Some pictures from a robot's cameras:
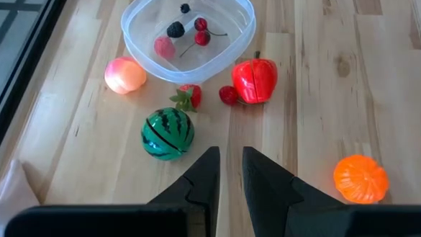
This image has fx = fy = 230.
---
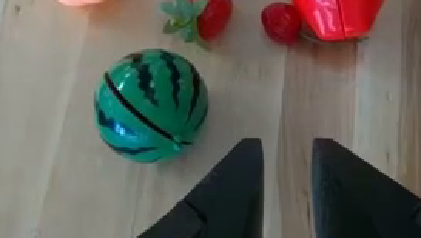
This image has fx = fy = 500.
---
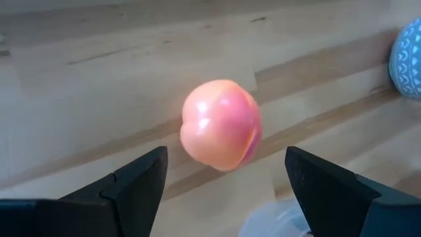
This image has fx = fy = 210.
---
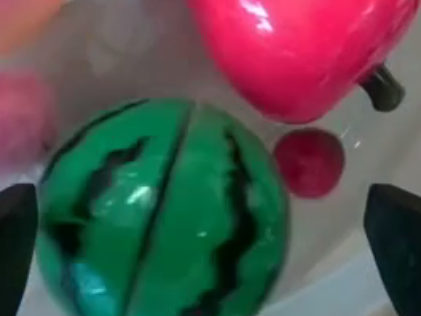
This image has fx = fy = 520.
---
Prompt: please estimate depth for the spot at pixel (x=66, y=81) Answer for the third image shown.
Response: 12.0 centimetres

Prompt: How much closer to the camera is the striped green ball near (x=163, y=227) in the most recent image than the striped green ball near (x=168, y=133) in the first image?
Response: 14.7 centimetres

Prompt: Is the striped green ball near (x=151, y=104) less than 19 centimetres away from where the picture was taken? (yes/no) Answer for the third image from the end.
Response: no

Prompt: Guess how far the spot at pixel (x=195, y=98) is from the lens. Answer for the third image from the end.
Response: 26.8 centimetres

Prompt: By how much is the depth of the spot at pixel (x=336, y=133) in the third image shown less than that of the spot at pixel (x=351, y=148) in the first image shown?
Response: 7.4 centimetres

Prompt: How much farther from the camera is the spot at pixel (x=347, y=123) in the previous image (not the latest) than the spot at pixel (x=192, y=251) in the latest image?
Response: 10.6 centimetres

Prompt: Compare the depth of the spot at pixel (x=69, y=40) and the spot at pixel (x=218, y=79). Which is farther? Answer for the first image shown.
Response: the spot at pixel (x=69, y=40)

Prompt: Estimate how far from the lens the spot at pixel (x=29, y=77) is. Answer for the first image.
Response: 36.7 centimetres

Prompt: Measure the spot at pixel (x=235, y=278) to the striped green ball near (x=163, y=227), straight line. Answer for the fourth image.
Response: 2.0 centimetres

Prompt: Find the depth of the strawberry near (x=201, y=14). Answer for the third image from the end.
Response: 30.1 centimetres

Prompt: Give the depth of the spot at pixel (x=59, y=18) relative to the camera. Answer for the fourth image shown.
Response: 14.4 centimetres

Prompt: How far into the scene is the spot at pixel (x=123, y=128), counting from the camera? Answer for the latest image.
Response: 11.2 centimetres

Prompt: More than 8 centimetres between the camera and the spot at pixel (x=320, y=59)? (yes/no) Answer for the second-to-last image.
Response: yes

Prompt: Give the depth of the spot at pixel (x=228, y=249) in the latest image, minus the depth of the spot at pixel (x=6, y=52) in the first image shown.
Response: -146.6 centimetres

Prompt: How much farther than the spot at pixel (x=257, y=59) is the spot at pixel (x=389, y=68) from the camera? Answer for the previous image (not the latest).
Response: 6.3 centimetres

